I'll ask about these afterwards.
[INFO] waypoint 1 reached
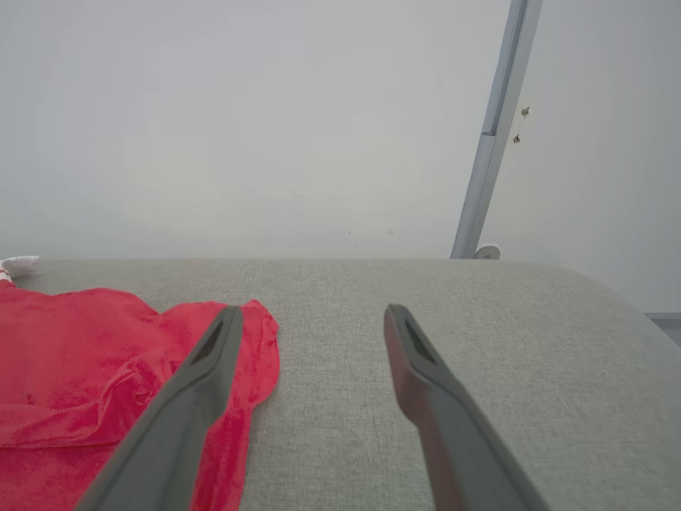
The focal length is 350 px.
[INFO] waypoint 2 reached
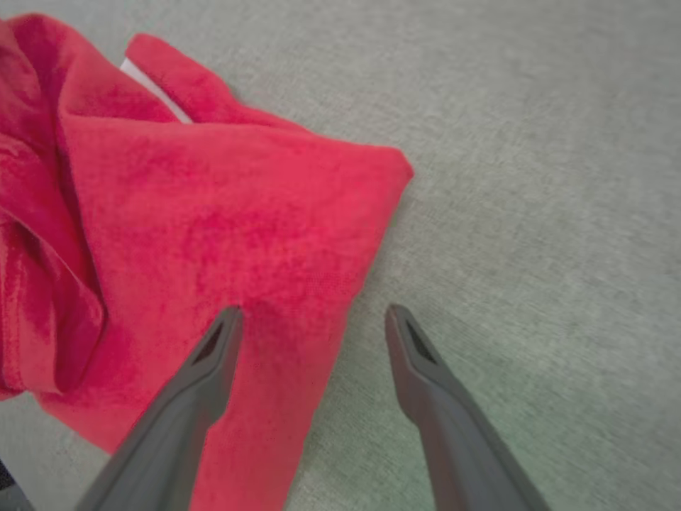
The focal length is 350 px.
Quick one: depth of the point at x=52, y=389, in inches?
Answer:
4 inches.
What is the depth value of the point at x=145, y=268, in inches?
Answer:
5 inches.
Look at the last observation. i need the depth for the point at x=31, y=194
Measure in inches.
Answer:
4 inches.
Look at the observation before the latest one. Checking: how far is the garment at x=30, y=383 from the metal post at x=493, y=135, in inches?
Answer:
23 inches.
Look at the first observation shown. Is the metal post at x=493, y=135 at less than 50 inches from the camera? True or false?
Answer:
True.
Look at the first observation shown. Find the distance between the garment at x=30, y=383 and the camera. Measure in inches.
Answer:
8 inches.
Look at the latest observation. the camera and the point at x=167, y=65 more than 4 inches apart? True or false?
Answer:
True.
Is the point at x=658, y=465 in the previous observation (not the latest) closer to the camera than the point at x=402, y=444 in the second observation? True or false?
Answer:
False.
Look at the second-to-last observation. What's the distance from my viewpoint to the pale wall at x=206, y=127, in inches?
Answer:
18 inches.
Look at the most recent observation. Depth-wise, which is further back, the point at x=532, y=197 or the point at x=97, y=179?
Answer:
The point at x=532, y=197.
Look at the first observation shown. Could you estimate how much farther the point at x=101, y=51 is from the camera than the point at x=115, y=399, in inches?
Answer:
8 inches.
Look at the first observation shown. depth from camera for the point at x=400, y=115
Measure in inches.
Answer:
19 inches.
